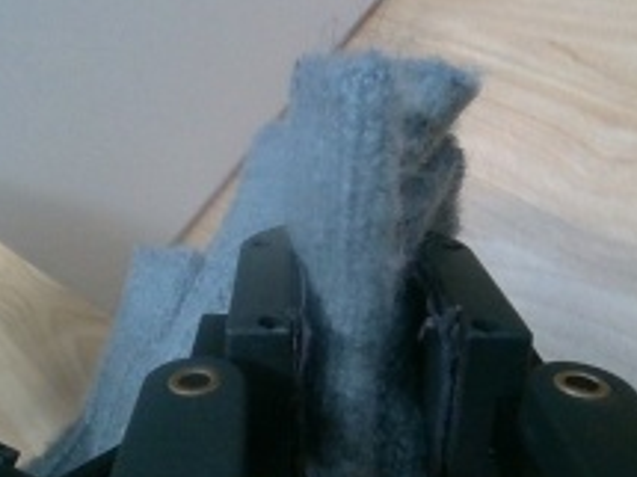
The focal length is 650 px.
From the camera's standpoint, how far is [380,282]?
0.090 meters

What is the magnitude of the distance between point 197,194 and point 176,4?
8.5 cm

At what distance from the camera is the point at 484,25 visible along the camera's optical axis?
304 millimetres

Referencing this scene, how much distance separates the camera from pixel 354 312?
0.291 feet

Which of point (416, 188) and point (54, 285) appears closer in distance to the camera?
point (416, 188)

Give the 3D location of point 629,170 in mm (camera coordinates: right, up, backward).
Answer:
(111, 24, -237)

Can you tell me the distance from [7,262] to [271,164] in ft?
0.875

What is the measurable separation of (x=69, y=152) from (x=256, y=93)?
9.4 cm

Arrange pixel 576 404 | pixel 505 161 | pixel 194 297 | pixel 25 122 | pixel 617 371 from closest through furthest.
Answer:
pixel 576 404, pixel 194 297, pixel 617 371, pixel 25 122, pixel 505 161

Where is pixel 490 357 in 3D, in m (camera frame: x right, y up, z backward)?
(0.020, -0.014, -0.075)

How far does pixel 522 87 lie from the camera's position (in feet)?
0.904

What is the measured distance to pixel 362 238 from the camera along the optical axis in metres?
0.092

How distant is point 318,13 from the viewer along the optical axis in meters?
0.312

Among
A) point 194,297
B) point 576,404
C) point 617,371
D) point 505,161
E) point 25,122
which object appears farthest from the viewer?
point 505,161

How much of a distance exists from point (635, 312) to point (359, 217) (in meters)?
0.152

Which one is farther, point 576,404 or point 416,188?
point 416,188

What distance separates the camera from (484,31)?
0.991 feet

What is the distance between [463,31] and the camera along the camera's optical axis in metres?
0.308

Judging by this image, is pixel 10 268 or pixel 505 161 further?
pixel 10 268

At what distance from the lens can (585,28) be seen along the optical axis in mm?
280

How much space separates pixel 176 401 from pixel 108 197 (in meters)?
0.215

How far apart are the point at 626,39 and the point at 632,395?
0.240m

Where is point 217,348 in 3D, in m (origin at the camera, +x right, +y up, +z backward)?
(-0.014, -0.015, -0.086)
